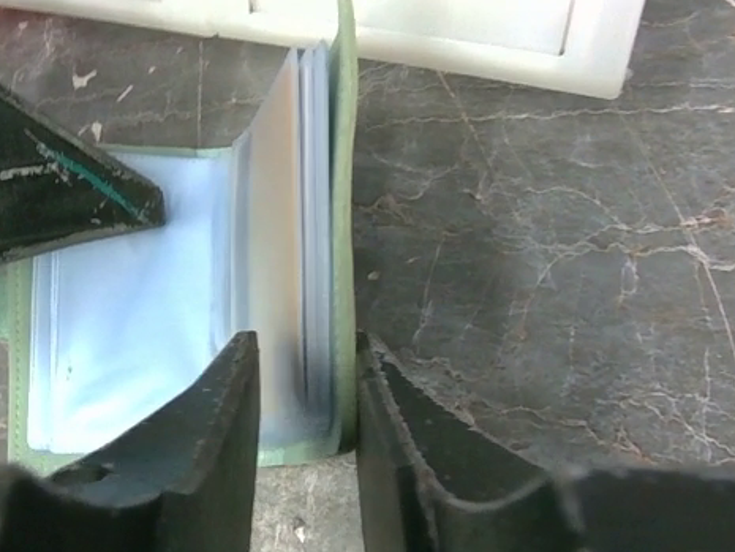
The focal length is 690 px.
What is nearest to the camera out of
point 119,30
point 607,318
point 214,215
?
point 607,318

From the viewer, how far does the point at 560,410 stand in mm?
181

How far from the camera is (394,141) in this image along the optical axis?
0.700 ft

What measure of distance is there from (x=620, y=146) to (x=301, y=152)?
96 millimetres

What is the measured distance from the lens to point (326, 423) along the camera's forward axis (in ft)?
0.457

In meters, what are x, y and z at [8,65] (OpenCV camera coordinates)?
(-0.146, -0.086, 0.266)

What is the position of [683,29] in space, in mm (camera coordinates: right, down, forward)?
(90, -70, 201)

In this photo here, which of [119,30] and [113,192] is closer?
[113,192]

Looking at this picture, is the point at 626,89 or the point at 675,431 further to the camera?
the point at 626,89

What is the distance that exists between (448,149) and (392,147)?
17 millimetres

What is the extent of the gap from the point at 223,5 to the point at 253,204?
0.204ft

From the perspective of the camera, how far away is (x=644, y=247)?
0.187 metres

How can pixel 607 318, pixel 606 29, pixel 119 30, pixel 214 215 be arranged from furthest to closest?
1. pixel 119 30
2. pixel 214 215
3. pixel 607 318
4. pixel 606 29

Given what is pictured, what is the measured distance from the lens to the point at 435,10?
179mm

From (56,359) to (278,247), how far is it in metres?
0.095

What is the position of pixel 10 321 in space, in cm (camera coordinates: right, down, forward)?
(-11.4, 1.5, 20.8)

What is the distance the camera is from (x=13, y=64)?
0.265 m

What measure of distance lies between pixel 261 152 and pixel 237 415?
100mm

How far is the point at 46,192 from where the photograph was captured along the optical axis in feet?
0.623

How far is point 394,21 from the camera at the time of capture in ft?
0.603

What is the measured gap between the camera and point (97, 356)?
208 mm

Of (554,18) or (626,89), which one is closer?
(554,18)

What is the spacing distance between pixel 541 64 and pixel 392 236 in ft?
0.206
